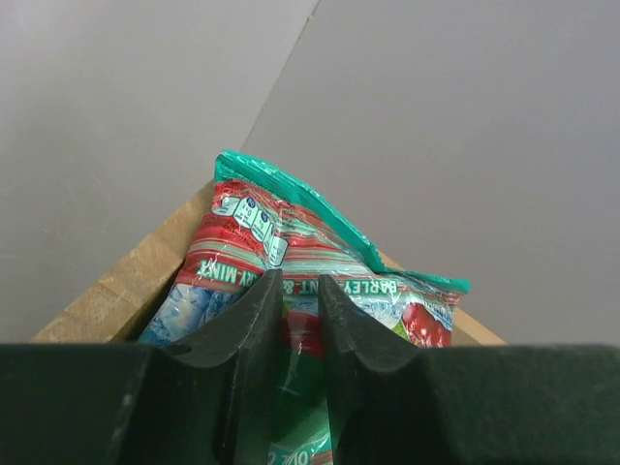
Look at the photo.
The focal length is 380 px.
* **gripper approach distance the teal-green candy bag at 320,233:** 1.7 cm
